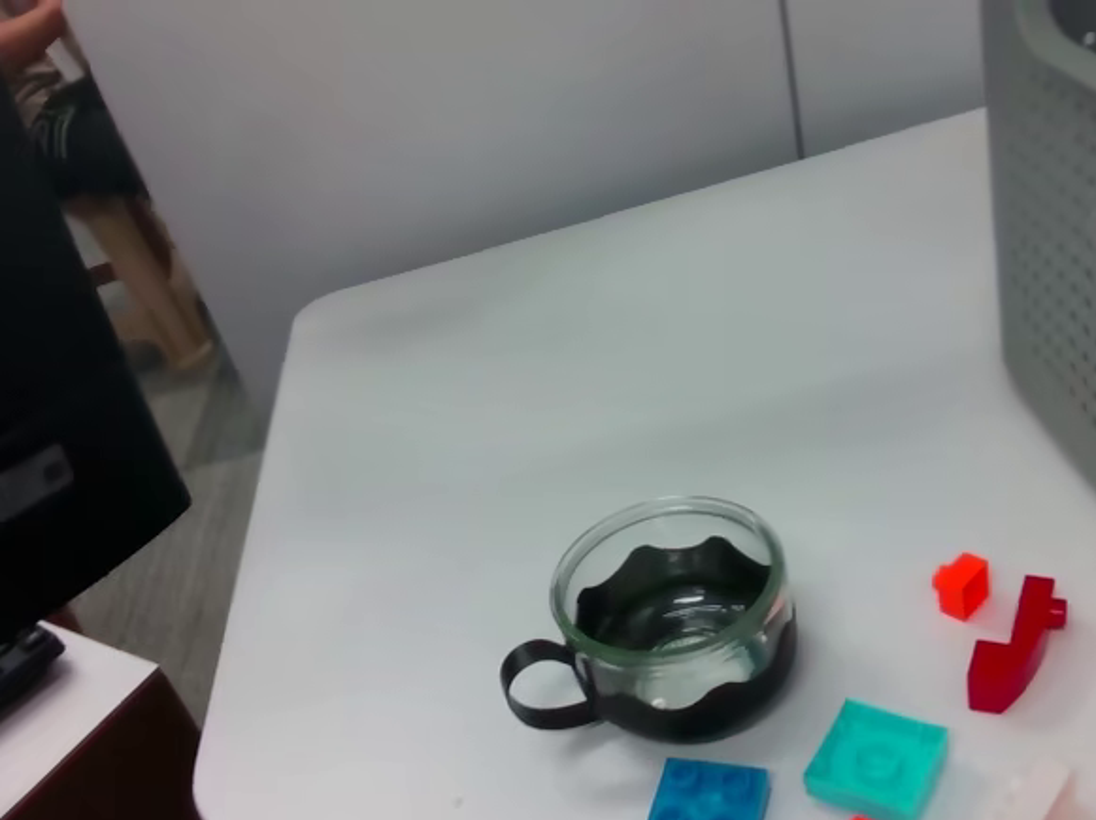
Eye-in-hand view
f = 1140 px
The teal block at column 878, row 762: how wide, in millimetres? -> 33 mm
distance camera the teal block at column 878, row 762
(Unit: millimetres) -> 333 mm
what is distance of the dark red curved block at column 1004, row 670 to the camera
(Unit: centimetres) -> 34.3 cm
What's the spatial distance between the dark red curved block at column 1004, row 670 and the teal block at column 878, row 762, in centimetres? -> 4.8 cm
